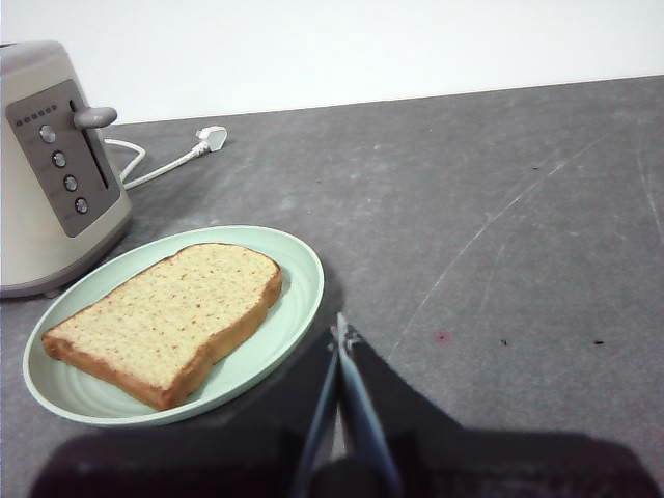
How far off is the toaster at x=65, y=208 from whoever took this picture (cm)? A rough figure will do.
I'd estimate 37 centimetres.

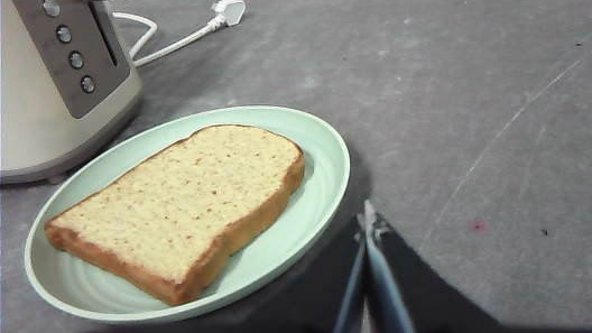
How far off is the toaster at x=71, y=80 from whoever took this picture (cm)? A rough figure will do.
I'd estimate 37 centimetres.

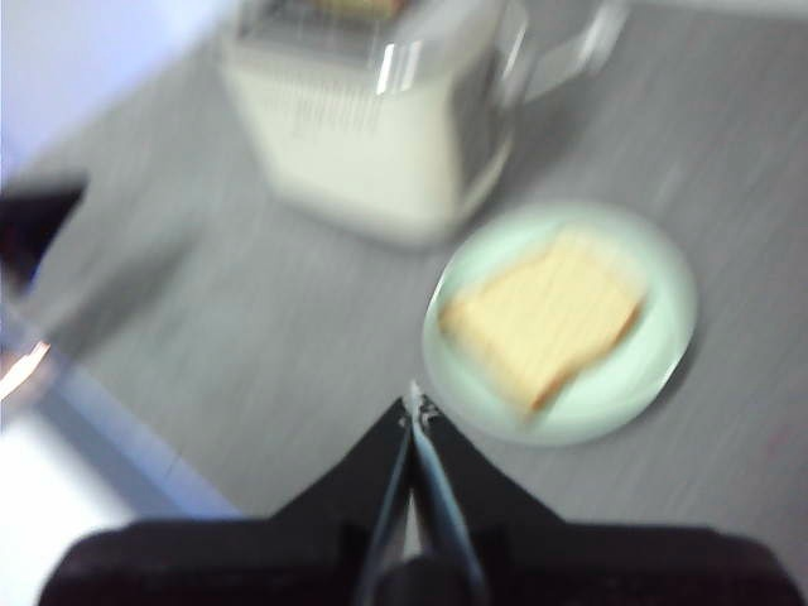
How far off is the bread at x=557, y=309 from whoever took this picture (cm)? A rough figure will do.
I'd estimate 46 centimetres.

